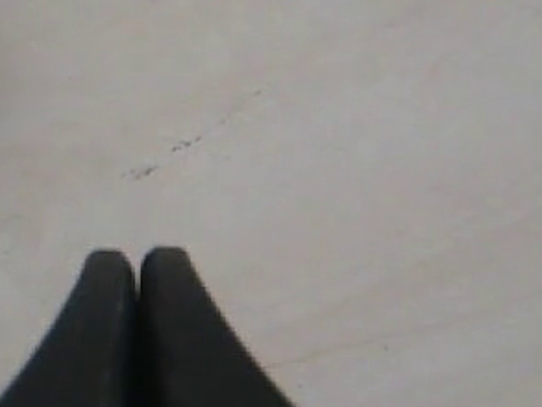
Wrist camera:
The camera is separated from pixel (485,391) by 0.25 meters.
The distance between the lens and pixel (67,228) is 0.28 meters.
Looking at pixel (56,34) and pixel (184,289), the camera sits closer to pixel (184,289).
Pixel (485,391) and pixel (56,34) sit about 0.17 meters from each other.
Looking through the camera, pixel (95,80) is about 0.30 meters away.
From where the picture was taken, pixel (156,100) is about 0.29 meters away.
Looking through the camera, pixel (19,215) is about 0.28 meters away.
